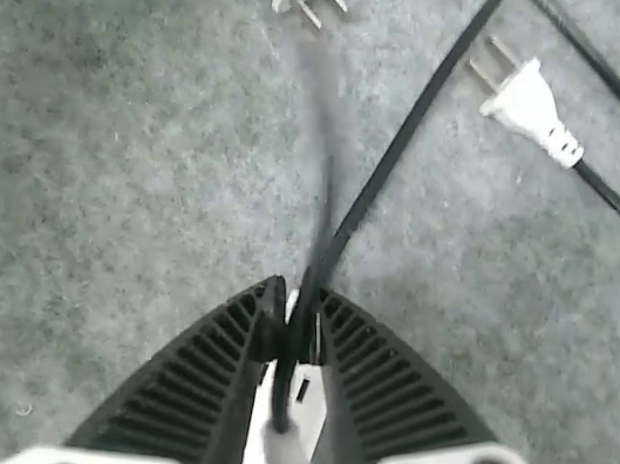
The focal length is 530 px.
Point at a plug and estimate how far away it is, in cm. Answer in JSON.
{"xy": [522, 103], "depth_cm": 18.6}
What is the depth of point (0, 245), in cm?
15.9
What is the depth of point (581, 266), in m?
0.187
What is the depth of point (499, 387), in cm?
17.3
